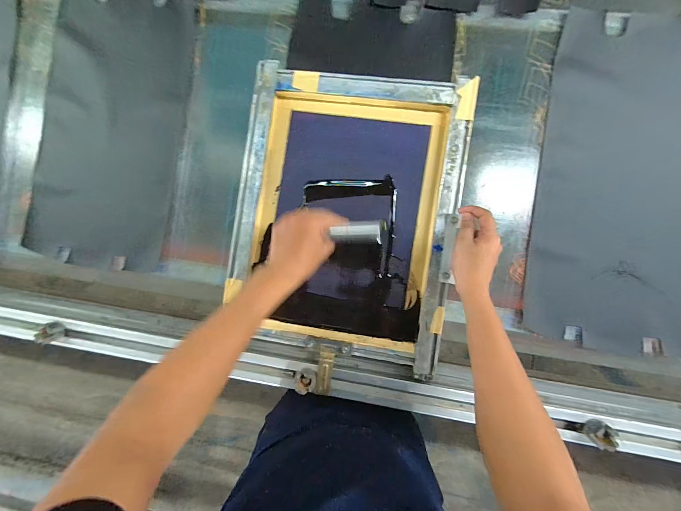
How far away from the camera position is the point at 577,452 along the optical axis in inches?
54.51

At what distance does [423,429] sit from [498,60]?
4.715 ft

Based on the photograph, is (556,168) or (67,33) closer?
(556,168)

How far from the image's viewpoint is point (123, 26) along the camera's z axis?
0.602m

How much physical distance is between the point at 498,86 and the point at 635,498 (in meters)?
1.774

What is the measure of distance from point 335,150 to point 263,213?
0.184 meters

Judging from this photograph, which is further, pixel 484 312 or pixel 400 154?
pixel 400 154

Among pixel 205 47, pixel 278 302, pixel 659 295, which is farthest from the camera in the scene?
pixel 205 47

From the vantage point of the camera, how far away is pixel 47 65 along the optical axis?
0.625 m

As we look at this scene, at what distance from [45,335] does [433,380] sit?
0.757 metres

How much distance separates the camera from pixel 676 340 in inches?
19.57

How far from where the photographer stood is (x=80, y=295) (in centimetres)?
61.6

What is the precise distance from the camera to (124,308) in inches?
24.02

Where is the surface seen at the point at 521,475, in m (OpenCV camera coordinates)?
(0.183, 0.222, 0.298)

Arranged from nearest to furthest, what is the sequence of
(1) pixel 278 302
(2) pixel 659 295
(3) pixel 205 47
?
(1) pixel 278 302 → (2) pixel 659 295 → (3) pixel 205 47

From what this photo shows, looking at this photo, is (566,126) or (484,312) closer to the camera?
(484,312)

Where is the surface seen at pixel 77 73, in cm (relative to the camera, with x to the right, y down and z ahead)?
(-54.4, -37.7, 61.0)

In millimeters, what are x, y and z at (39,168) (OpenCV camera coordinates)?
(-635, -184, 623)

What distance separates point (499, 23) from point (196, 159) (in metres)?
0.629

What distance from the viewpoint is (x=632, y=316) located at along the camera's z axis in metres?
0.511

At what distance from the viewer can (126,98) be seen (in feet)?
1.964

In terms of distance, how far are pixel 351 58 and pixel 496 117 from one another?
30.1cm

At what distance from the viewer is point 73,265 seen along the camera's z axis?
617 millimetres
